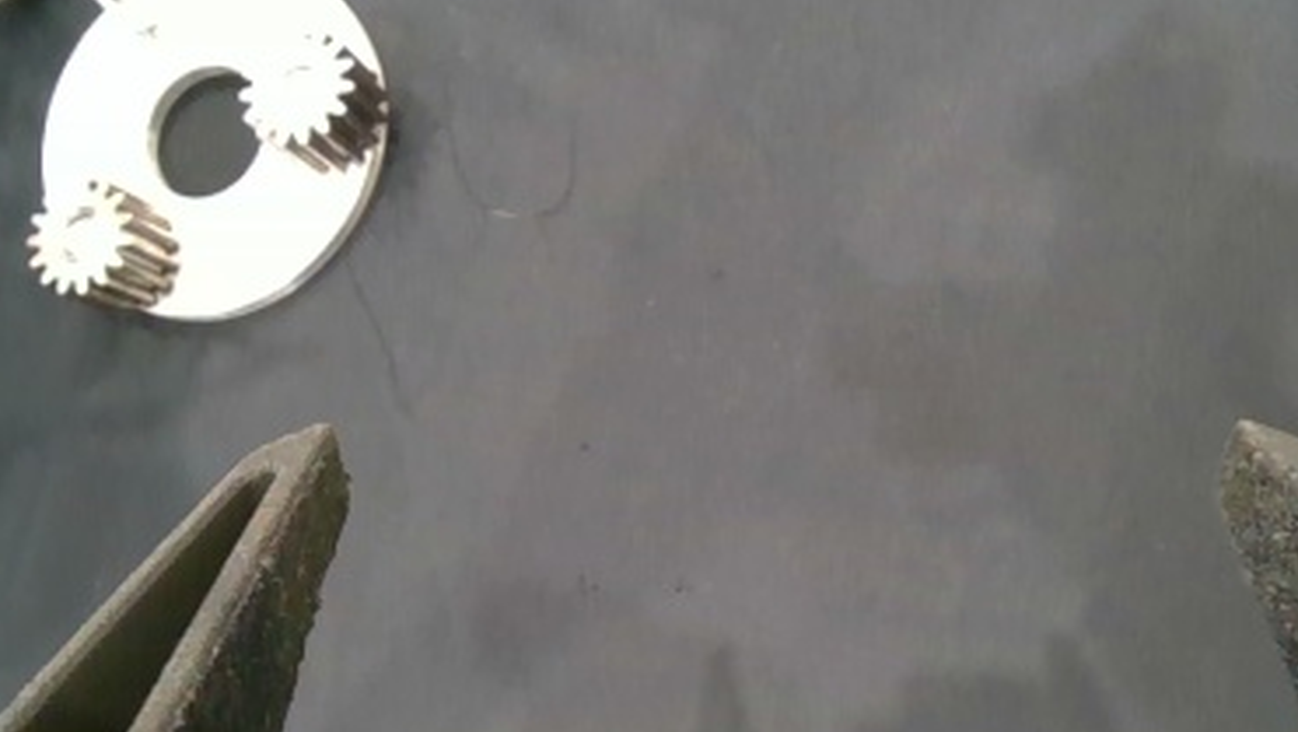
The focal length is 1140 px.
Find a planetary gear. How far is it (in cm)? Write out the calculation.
Location: (106, 250)
Edge pixels: (35, 226), (178, 262)
Apparent span = sqrt((178 - 35)**2 + (262 - 226)**2) = 147 px
Real span ~ 5.3 cm
Distance = focal length * real span / apparent span = 1140 * 5.3 / 147 = 41.1 cm
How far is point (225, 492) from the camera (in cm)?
10.7
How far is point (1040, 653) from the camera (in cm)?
34.2
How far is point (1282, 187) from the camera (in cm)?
34.1
